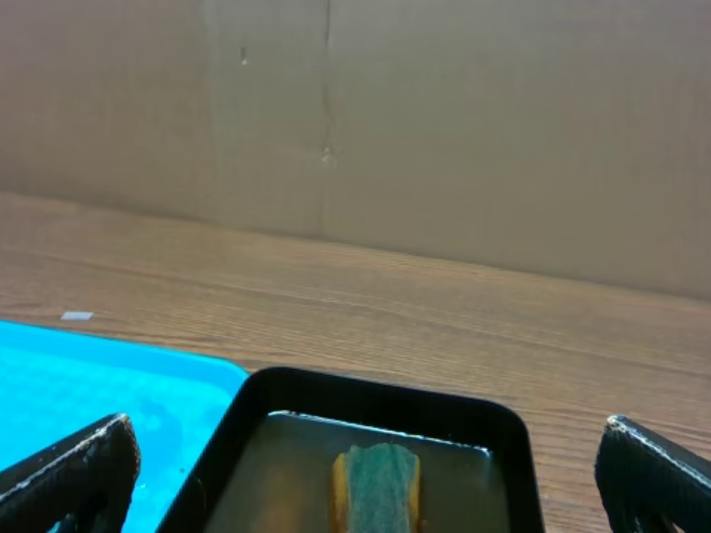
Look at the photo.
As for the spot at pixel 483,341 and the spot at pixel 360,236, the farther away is the spot at pixel 360,236.
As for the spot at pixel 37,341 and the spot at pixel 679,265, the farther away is the spot at pixel 679,265.
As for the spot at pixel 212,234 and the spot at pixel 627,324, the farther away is the spot at pixel 212,234.
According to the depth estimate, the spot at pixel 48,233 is 24 in from the camera.
